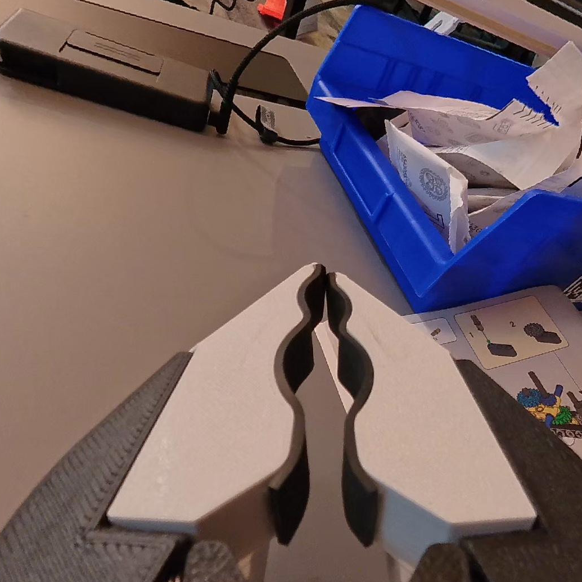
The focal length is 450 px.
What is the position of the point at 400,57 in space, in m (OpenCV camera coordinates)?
(0.086, -0.177, 0.349)

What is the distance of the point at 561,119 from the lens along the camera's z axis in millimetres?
234

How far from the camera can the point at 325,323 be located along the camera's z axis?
0.788 ft

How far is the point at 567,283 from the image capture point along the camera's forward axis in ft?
0.939

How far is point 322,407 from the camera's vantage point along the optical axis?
8.04 inches

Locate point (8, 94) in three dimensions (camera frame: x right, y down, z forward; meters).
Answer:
(-0.165, -0.116, 0.295)

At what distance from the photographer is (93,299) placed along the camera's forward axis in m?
0.209

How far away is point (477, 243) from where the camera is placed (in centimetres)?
20.9

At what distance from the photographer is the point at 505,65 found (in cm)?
37.4

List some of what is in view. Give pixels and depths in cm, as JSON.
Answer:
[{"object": "black power adapter", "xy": [104, 72], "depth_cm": 30.8}]

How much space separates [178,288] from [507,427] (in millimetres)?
181

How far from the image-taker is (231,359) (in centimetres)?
9.5
